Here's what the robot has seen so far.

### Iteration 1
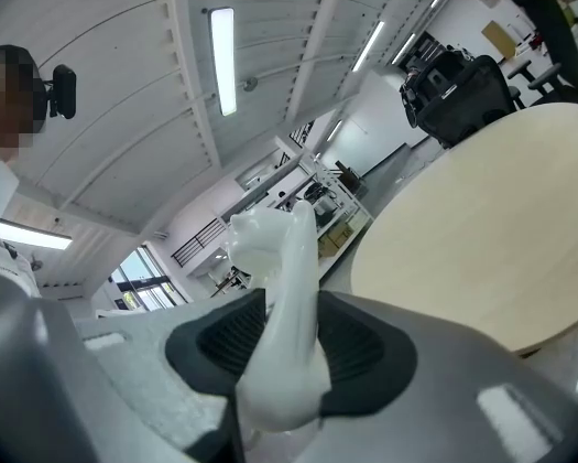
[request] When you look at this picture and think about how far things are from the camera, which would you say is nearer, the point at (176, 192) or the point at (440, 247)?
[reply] The point at (440, 247) is nearer.
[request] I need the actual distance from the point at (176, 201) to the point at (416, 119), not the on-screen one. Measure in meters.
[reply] It comes to 3.26 meters.
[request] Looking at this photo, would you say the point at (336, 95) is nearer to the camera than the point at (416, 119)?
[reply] no
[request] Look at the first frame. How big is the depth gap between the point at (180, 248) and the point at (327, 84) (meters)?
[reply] About 3.29 meters.
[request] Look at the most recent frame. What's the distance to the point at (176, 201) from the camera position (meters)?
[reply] The depth is 2.57 meters.

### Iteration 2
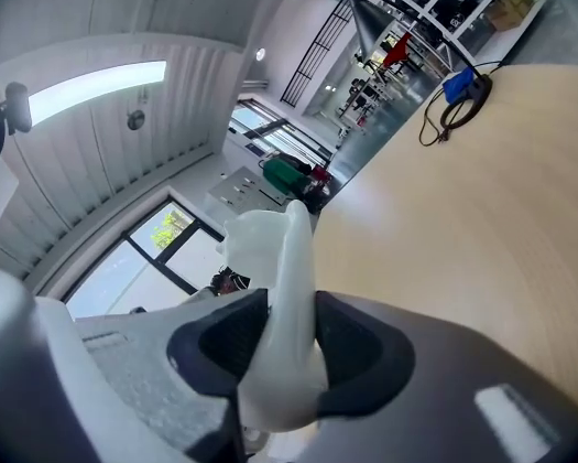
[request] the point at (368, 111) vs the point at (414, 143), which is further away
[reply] The point at (368, 111) is deeper.
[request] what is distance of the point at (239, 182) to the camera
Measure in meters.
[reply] The point at (239, 182) sits about 2.25 meters away.
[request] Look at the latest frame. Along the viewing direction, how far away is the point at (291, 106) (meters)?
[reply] 4.84 meters or so.
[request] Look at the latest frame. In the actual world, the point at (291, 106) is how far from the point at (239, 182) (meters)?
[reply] Around 4.53 meters, point to point.
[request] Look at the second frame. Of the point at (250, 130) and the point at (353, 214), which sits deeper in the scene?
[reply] the point at (250, 130)
